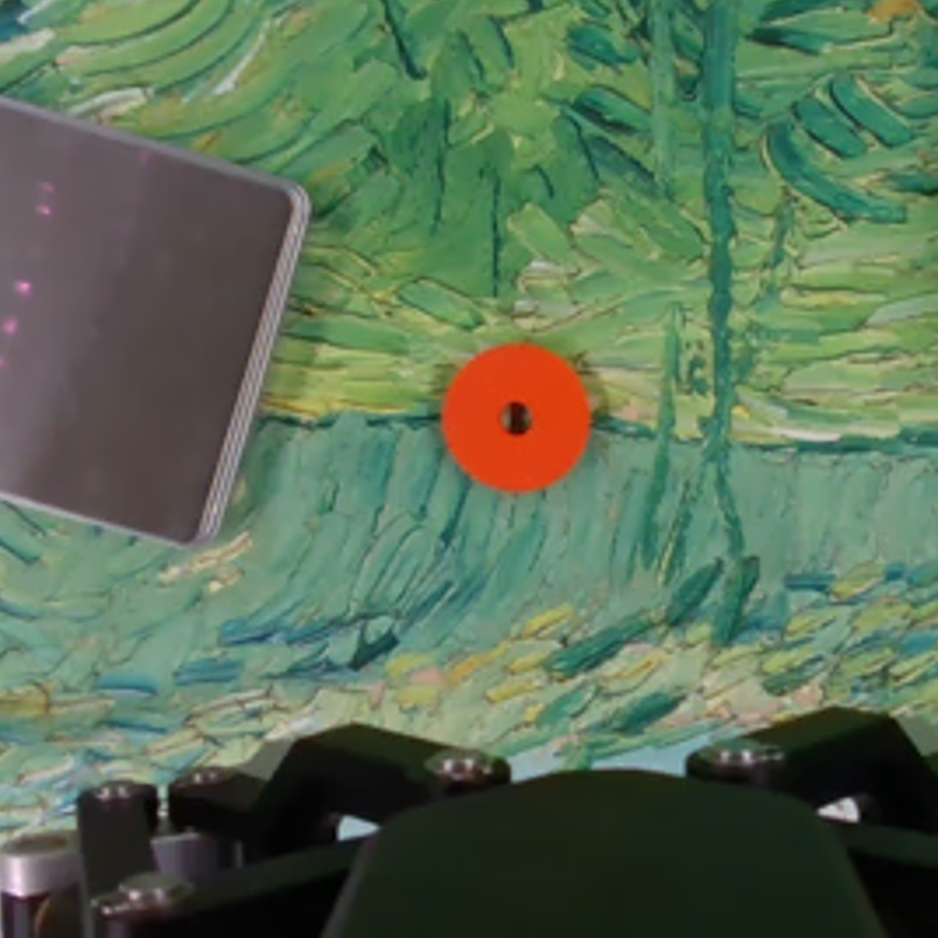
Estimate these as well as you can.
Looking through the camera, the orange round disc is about 44 centimeters away.
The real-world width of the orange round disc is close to 4 centimeters.
